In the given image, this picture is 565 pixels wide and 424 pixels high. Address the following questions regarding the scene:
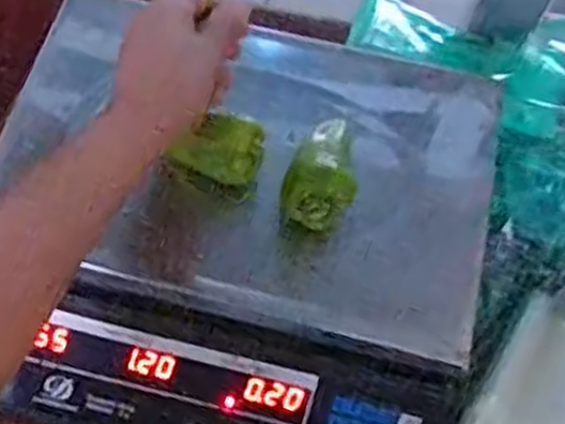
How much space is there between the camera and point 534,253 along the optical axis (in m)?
0.68

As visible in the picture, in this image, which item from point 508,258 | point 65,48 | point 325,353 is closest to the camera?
point 325,353

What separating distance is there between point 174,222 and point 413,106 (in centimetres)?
20.0

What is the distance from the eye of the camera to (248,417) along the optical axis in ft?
1.83

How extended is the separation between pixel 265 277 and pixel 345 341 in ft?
0.21

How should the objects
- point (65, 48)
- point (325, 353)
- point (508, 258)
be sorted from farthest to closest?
point (508, 258)
point (65, 48)
point (325, 353)

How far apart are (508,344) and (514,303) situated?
0.112ft

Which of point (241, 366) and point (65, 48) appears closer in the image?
point (241, 366)

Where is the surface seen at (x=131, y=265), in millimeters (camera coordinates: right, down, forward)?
(-101, 35, 550)

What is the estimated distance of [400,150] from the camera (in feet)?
1.99

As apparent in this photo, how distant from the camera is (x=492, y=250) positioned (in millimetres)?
681

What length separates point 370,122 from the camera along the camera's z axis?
61.3 centimetres

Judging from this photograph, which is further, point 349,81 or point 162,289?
point 349,81

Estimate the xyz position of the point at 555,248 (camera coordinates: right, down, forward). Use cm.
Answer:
(21.0, 2.8, 67.1)

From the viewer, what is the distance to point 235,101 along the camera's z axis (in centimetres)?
58.4

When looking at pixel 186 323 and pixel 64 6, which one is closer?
pixel 186 323

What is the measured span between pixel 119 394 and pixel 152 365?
0.107ft

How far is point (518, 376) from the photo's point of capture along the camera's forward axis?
64.0cm

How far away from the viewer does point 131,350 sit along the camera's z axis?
0.55m

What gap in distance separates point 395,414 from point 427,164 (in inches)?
6.91

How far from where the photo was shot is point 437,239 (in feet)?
1.87

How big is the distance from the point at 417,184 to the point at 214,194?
0.472 feet

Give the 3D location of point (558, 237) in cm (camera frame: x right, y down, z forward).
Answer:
(21.1, 1.9, 67.1)
